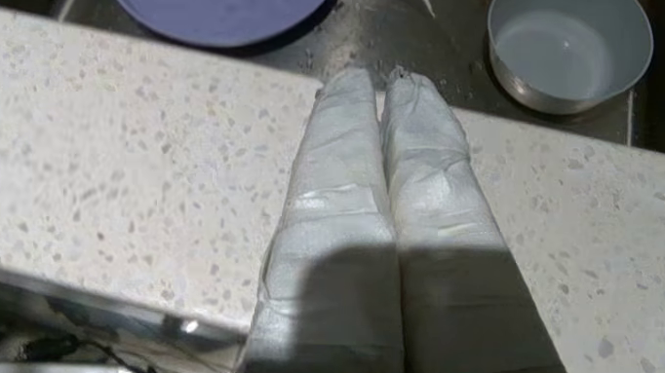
From where this photo was taken, how far away is the bowls at pixel <569, 37>?
Options: 0.849 meters | 0.512 meters | 0.187 meters | 0.309 meters
0.512 meters
What's the depth to the spot at <437, 16>?
Options: 1.073 meters | 2.181 meters | 0.528 meters
0.528 meters
Tell me the distance from the viewpoint to the spot at <254, 239>.
Options: 0.466 meters | 2.002 meters | 0.965 meters | 0.224 meters
0.224 meters
Can you tell how far the spot at <100, 176> is from the camera?
Options: 0.430 meters | 0.232 meters
0.232 meters
